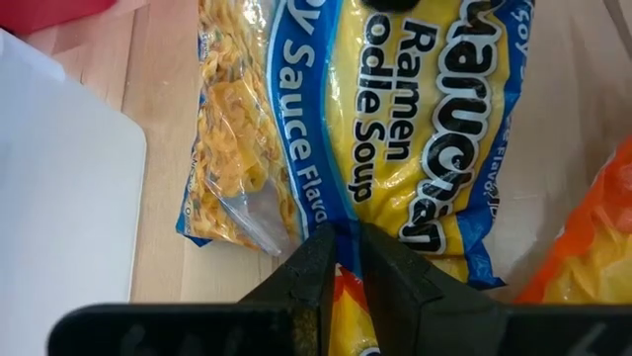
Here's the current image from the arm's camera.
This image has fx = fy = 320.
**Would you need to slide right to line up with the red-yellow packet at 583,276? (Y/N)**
Y

